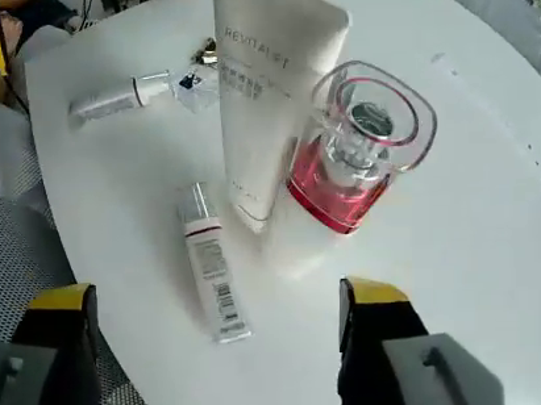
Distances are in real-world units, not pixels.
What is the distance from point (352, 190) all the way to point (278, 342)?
0.490 feet

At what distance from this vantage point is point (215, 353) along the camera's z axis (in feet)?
0.60

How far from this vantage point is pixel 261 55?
0.09 metres

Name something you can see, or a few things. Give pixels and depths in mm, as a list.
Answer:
- red-based bottle (354, 157): 84 mm
- white tube (265, 84): 98 mm
- small tube (117, 97): 243 mm
- slim tube (212, 266): 183 mm

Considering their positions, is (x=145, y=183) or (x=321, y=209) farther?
(x=145, y=183)

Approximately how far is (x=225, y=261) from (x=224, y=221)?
0.05 metres

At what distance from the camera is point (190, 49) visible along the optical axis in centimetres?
32.1

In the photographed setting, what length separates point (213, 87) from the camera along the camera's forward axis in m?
0.29

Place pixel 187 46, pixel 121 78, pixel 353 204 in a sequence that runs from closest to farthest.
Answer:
pixel 353 204 → pixel 121 78 → pixel 187 46

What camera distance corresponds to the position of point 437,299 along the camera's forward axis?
216 millimetres

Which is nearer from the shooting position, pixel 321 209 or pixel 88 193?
pixel 321 209

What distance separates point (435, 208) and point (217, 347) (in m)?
0.24

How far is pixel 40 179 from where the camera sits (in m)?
0.23

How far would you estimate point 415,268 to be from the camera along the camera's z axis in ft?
0.74

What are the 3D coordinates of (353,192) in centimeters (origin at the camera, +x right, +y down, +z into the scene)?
(2.9, -0.3, 9.5)

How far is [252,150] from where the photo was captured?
13.3 cm

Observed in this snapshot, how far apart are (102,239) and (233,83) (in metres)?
0.18

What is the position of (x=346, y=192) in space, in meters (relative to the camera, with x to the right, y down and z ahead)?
(0.027, -0.003, 0.096)
